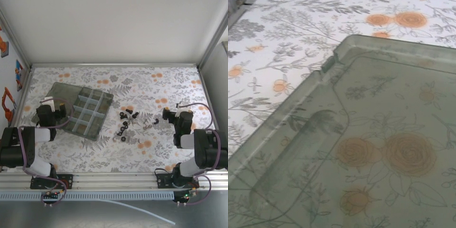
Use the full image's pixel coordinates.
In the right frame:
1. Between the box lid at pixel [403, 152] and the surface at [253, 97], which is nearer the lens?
The box lid at pixel [403, 152].
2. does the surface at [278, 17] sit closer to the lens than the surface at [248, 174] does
Nope.
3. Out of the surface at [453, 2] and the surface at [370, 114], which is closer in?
The surface at [370, 114].
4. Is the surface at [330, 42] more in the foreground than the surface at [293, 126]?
Nope.
